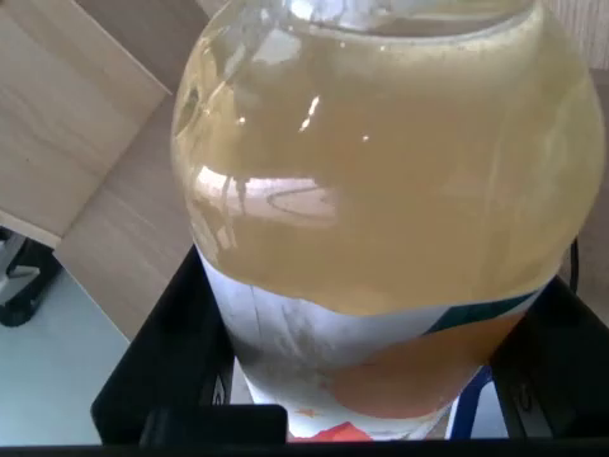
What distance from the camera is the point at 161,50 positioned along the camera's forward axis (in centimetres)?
65.5

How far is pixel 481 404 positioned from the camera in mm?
256

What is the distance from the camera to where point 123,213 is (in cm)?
63.1

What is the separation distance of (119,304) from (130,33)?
39.8 centimetres

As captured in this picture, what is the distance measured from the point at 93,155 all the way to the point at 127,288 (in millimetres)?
255

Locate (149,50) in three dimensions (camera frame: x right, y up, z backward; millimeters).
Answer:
(-241, 278, -643)

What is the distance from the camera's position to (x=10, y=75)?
21.93 inches

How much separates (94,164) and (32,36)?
19.4cm

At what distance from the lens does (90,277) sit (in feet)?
1.937

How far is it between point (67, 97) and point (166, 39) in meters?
0.173

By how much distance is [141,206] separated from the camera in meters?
0.620

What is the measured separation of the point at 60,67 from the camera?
1.941 feet

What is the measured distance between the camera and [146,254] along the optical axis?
1.831 ft

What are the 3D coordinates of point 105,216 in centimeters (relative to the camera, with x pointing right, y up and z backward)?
(-31.0, 1.9, -64.9)
